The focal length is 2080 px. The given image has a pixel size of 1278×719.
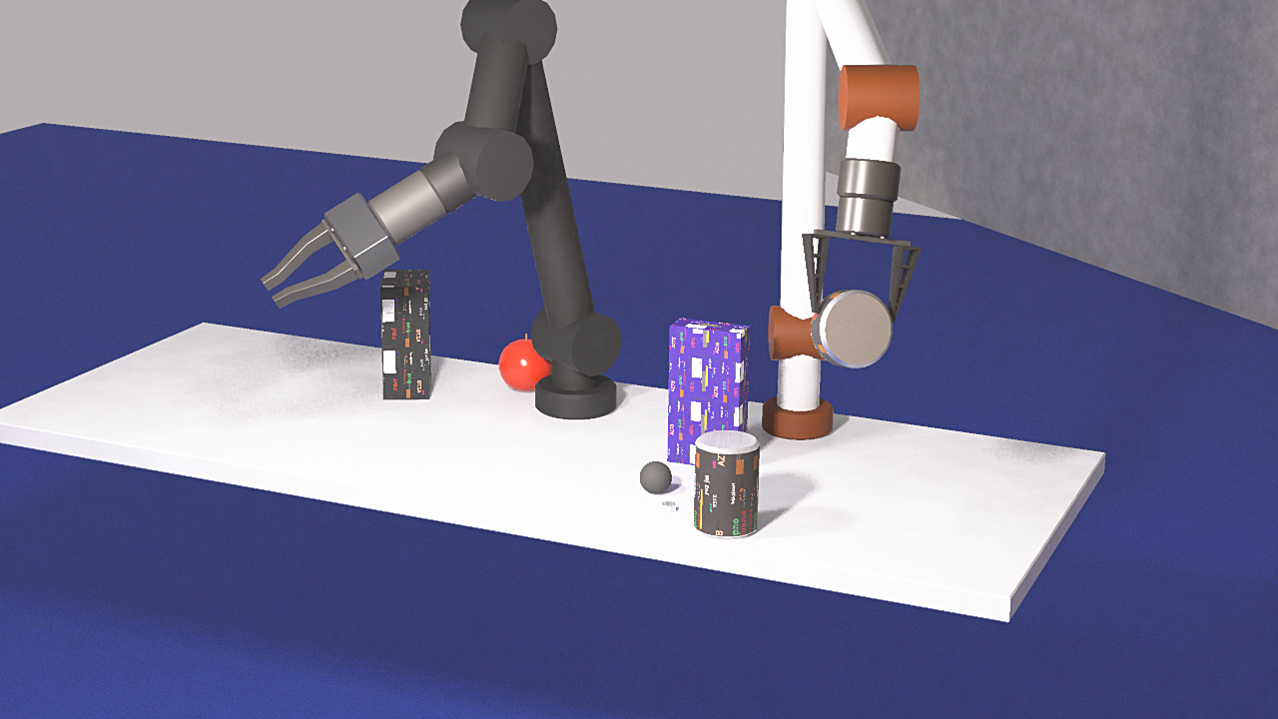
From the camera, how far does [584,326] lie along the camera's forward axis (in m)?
2.756

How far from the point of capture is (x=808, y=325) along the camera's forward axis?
2.693 m

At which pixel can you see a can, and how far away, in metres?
[726,484], 2.365 metres

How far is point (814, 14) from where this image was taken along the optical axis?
103.53 inches

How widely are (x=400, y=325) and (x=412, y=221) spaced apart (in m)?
0.363

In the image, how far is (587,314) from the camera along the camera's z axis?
2773 mm

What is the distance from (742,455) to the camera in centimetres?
235.9

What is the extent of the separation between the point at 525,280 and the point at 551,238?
3.551 metres

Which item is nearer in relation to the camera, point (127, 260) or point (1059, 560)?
point (1059, 560)

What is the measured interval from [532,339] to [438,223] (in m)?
4.183

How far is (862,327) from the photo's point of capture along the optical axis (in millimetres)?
2255

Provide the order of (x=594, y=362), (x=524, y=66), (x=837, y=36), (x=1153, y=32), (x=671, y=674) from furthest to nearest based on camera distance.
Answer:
(x=1153, y=32) > (x=671, y=674) > (x=594, y=362) > (x=524, y=66) > (x=837, y=36)

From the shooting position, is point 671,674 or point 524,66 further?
point 671,674

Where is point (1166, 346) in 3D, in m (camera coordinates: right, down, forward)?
(1.440, -0.037, 5.681)

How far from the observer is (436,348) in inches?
219.16

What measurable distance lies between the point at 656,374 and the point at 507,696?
1.880 metres

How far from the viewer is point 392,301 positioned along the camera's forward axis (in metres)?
2.821

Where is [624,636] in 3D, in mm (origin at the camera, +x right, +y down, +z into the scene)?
(-27, 509, 3825)
